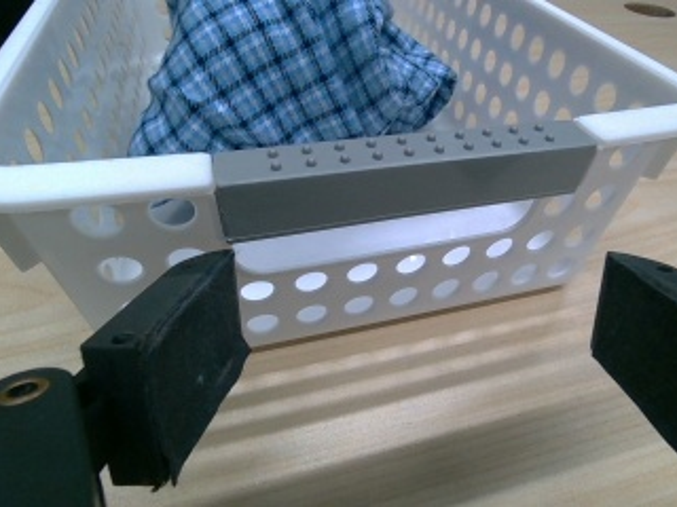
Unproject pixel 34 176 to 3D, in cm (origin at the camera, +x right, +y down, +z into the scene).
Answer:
(-5.1, -1.3, 8.1)

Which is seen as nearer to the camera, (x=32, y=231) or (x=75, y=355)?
(x=32, y=231)

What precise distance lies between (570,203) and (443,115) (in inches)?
5.35

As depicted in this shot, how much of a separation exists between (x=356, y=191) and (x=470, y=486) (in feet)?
0.266

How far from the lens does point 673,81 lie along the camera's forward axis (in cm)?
11.6

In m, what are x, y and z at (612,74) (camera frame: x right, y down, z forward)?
(0.085, -0.056, 0.136)

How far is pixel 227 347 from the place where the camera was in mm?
89

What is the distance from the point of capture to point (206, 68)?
0.144 metres

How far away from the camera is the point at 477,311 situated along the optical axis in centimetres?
15.4

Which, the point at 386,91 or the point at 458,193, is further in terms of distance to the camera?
the point at 386,91

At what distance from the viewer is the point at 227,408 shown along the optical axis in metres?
0.128

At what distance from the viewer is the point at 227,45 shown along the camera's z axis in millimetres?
143

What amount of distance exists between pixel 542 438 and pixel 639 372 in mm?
52

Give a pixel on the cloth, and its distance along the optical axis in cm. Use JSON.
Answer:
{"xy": [290, 72], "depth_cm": 14.6}

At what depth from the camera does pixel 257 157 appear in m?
0.086

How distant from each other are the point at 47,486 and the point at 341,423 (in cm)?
8.5

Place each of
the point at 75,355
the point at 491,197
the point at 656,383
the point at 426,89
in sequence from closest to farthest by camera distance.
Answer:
1. the point at 656,383
2. the point at 491,197
3. the point at 75,355
4. the point at 426,89

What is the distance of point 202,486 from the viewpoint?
114 mm
